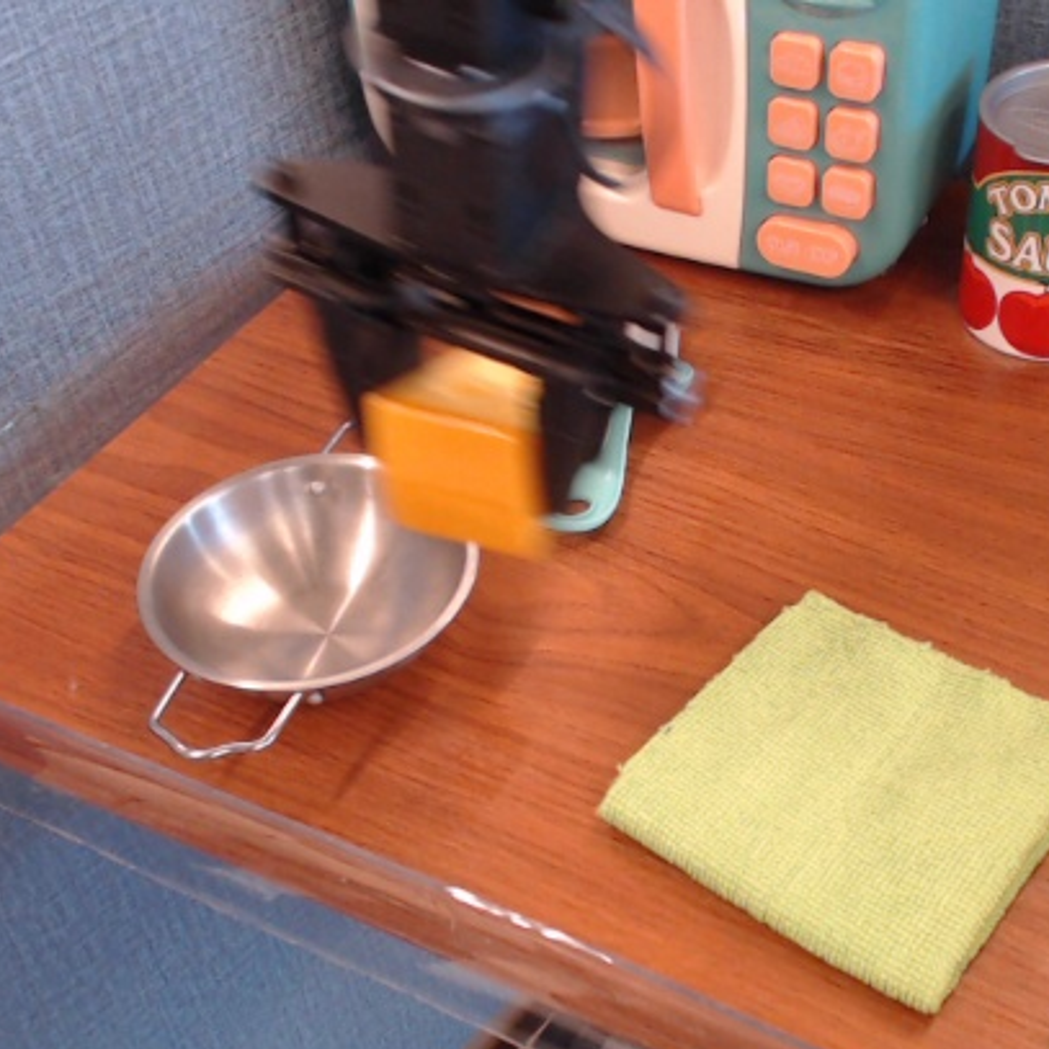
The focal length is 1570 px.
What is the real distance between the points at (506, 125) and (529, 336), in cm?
5.9
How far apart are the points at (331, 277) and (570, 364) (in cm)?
6.1
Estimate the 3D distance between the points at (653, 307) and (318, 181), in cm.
8.5
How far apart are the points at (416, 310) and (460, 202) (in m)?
0.043
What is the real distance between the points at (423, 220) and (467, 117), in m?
0.037
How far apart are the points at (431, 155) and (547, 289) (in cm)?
3.6
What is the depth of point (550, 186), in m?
0.333
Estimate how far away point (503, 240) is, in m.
0.325
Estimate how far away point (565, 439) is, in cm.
35.4
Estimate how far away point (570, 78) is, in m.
0.313
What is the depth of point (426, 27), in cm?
29.5
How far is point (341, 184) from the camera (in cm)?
35.2
